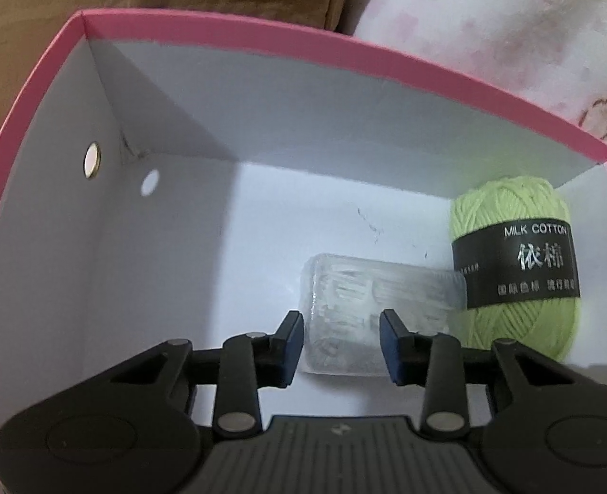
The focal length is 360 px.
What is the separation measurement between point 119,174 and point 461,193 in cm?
21.3

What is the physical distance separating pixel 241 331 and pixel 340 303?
0.056 meters

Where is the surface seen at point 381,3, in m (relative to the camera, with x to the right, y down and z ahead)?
(0.040, -0.134, 0.159)

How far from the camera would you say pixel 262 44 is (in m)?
0.118

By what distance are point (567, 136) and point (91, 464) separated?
0.711 ft

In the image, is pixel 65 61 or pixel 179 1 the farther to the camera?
pixel 179 1

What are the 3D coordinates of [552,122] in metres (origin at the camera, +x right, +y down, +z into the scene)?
(0.117, -0.059, 0.132)

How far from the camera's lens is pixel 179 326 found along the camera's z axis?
0.178m

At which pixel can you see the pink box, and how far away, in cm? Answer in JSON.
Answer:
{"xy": [258, 43], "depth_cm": 11.7}

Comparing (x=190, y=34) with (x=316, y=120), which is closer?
(x=190, y=34)

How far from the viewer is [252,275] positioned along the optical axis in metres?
0.193

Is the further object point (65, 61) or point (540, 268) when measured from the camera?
point (540, 268)

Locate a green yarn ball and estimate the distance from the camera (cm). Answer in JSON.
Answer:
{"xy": [516, 269], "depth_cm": 15.1}

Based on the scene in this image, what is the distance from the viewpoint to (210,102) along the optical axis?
15.4 centimetres

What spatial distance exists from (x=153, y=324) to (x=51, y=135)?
0.354 feet

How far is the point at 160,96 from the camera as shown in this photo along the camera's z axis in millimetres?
150

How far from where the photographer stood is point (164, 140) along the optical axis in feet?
0.613

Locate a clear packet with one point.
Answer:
(377,294)

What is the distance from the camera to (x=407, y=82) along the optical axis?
129 millimetres

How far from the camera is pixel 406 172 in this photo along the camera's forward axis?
0.200m
